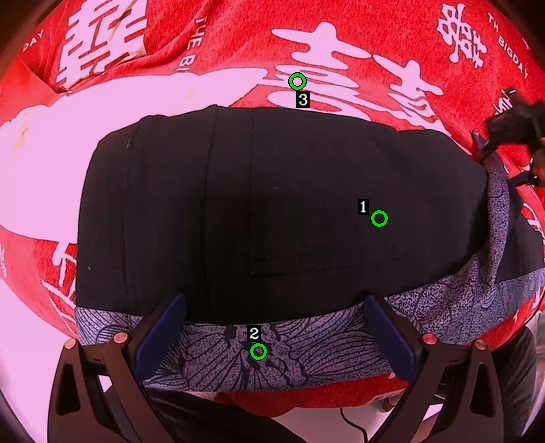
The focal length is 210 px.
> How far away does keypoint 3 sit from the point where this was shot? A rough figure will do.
240 mm
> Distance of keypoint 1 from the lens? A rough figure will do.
124 mm
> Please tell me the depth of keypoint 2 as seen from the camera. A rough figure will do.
96 mm
